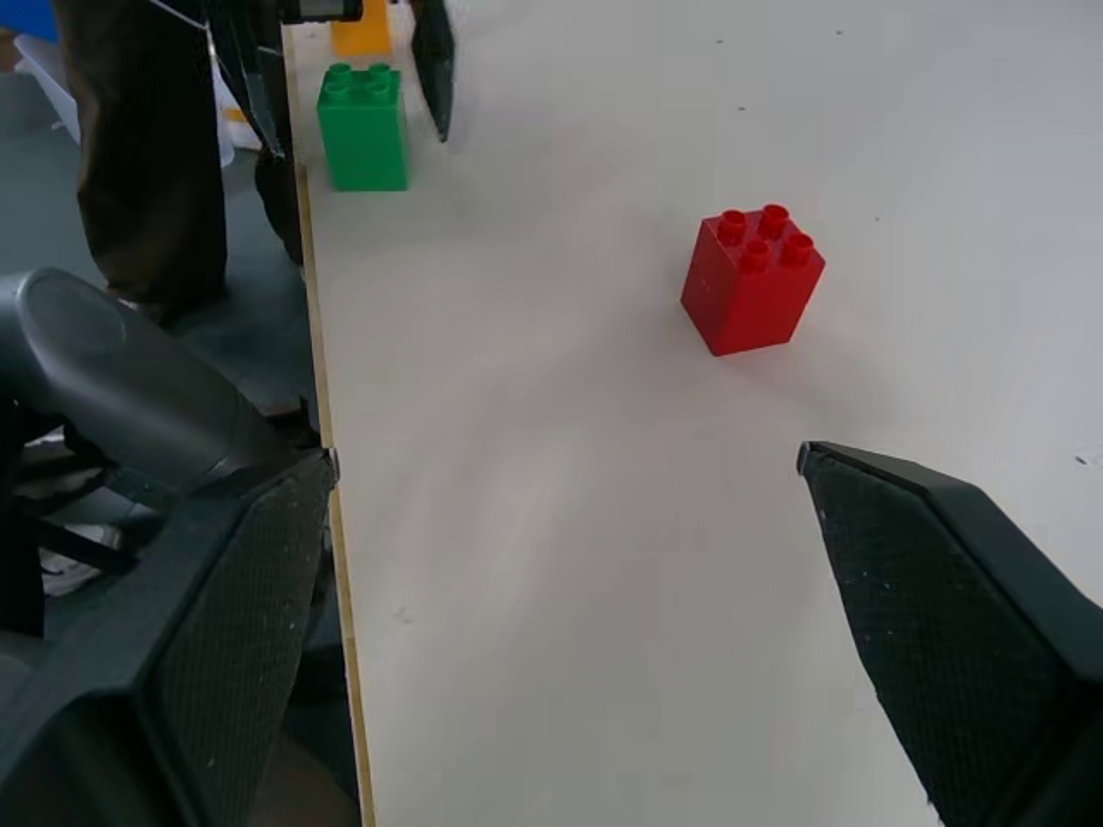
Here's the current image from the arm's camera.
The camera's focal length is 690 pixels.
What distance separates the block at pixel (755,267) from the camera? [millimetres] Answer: roughly 213 millimetres
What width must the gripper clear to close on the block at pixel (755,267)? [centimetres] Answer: roughly 4.0 centimetres
